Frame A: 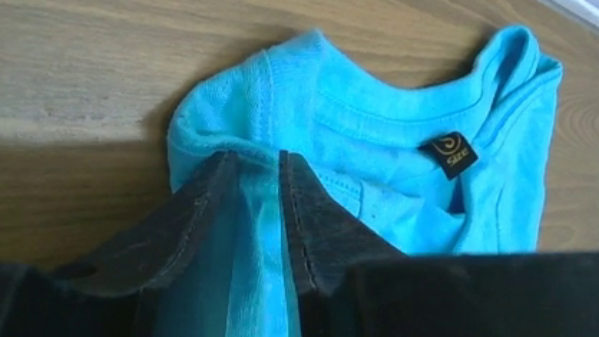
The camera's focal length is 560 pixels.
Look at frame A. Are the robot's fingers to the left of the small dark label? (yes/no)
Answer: Yes
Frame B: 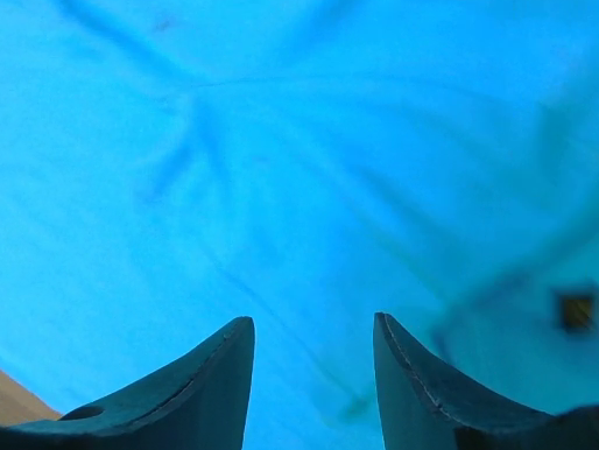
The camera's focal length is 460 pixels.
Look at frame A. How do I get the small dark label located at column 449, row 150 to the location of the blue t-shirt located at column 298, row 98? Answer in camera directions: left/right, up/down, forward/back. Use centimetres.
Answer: 6.1 centimetres left, 2.0 centimetres up, 6.0 centimetres back
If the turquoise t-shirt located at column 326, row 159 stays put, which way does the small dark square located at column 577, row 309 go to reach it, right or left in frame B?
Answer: Left
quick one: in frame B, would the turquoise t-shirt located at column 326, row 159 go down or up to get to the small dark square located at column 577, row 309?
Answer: Down
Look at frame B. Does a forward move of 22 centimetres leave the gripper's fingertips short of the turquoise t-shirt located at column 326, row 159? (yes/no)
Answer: No
